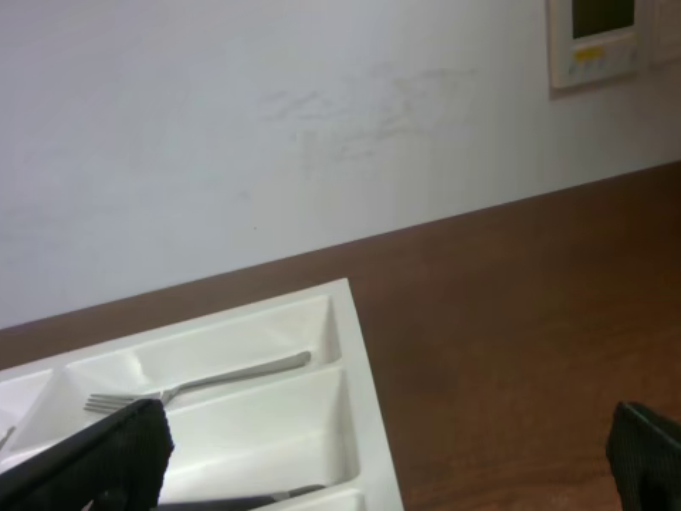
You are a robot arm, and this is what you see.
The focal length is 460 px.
- shift to point the gripper at the tray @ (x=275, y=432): left 7.9 centimeters, down 18.5 centimeters
- the tray forward distance from tips along the gripper's pointing direction: 17.7 centimeters
- estimated depth of the fork: 41.1 centimeters
- the fork left/right from fingers: left 25.1 centimeters
